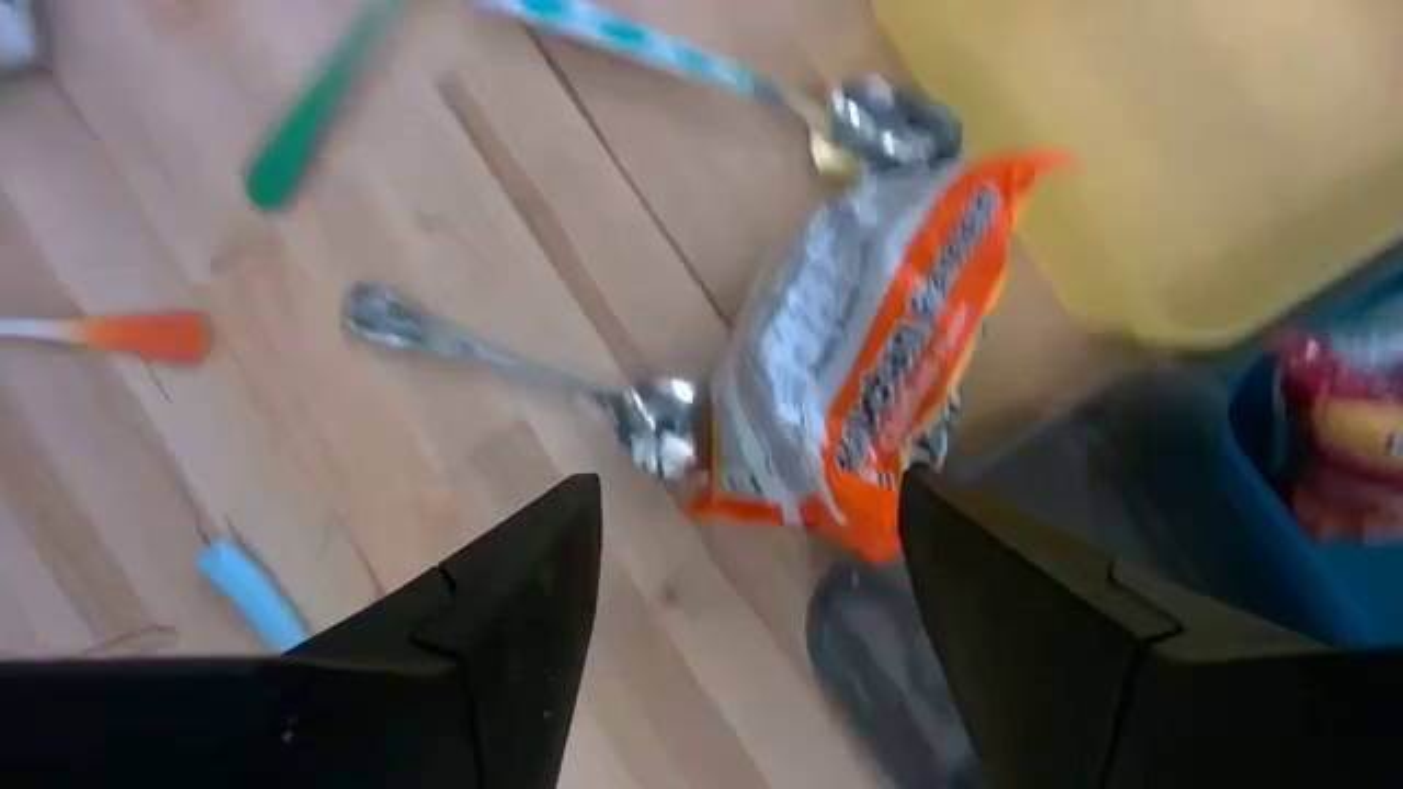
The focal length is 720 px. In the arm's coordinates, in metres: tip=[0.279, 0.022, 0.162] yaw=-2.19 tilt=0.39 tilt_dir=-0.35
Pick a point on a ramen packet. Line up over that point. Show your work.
Ramen packet: pixel (836, 380)
Spot straight below the gripper: (770, 456)
Gap right in the image: about 0.017 m
Gap up in the image: about 0.022 m
Image right, in the arm's axes = (cos(yaw), sin(yaw)) = (cos(-2.19), sin(-2.19)) = (-0.580, -0.814)
Image up, in the arm's axes = (-sin(yaw), cos(yaw)) = (0.814, -0.580)
Move = gap right * image right + gap up * image up = 0.017 * (-0.580, -0.814) + 0.022 * (0.814, -0.580) = (0.008, -0.027) m
Goal = tip + move = (0.279, 0.022) + (0.008, -0.027) = (0.287, -0.005) m
Distance to move = sqrt(0.008^2 + (-0.027)^2) = 0.028 m
Lined up before the move (within 0.02 m)? 0.028 >= 0.02, so no
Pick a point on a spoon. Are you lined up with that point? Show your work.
Spoon: pixel (649, 408)
Spot straight below the gripper: (770, 456)
Gap right in the image: about -0.047 m
Gap up in the image: about 0.013 m
Image right, in the arm's axes = (cos(yaw), sin(yaw)) = (cos(-2.19), sin(-2.19)) = (-0.580, -0.814)
Image up, in the arm's axes = (-sin(yaw), cos(yaw)) = (0.814, -0.580)
Move = gap right * image right + gap up * image up = -0.047 * (-0.580, -0.814) + 0.013 * (0.814, -0.580) = (0.038, 0.031) m
Goal = tip + move = (0.279, 0.022) + (0.038, 0.031) = (0.317, 0.053) m
Distance to move = sqrt(0.038^2 + 0.031^2) = 0.049 m
Lined up (within 0.02 m)? 0.049 >= 0.02, so no
